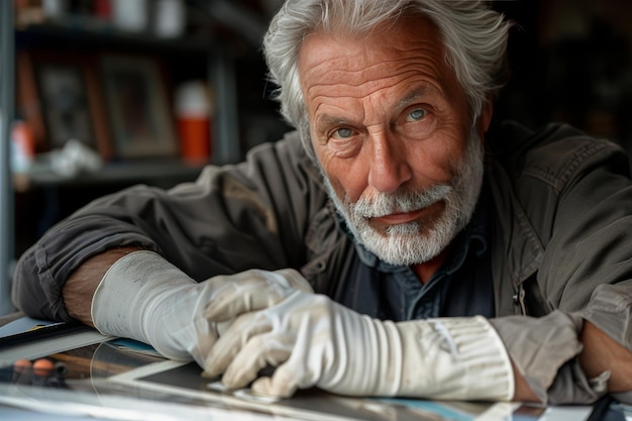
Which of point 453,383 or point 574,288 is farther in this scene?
point 574,288

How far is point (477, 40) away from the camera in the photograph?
1411mm

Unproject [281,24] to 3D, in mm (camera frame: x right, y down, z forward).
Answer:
(-67, -359, 1398)

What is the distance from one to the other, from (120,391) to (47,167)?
7.32 ft

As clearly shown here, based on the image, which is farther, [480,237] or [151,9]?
[151,9]

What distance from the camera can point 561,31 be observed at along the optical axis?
4.90m

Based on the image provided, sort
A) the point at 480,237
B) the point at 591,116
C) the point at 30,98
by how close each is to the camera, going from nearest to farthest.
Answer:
the point at 480,237 < the point at 30,98 < the point at 591,116

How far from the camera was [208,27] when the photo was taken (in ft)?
12.7

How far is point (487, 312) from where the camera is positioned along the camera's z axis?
1.41m

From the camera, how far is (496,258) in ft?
4.59

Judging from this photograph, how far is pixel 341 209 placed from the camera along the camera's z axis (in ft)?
4.73

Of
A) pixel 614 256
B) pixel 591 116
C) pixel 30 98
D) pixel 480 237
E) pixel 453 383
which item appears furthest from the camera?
pixel 591 116

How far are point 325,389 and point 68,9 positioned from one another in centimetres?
259

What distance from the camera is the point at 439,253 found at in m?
1.48

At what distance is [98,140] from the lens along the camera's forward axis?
3.35 metres

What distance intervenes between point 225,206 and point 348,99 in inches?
16.9

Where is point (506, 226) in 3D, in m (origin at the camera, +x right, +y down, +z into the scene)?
(0.36, 0.03, 1.39)

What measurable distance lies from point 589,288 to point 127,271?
72cm

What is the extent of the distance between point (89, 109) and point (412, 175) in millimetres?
2427

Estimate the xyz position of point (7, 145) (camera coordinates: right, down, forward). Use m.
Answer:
(-0.92, -0.19, 2.16)

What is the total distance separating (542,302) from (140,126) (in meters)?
2.70

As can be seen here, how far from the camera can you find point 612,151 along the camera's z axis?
1379mm

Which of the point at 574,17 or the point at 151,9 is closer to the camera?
the point at 151,9
